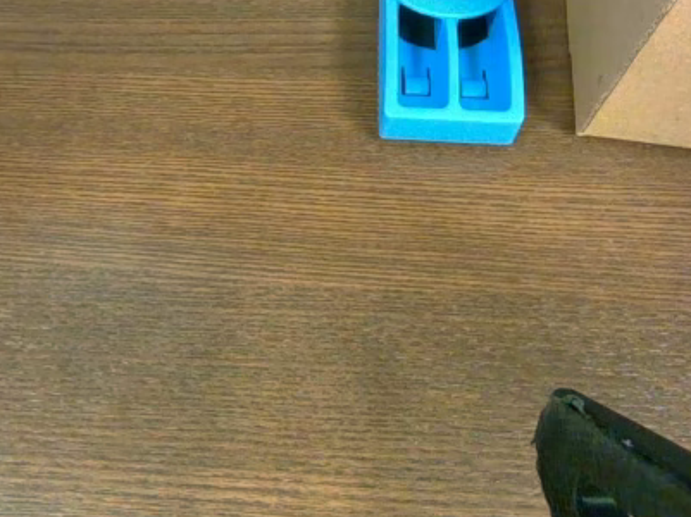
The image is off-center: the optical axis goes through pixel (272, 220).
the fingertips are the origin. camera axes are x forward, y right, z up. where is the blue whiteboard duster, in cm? (12.7, 7.3, 10.5)
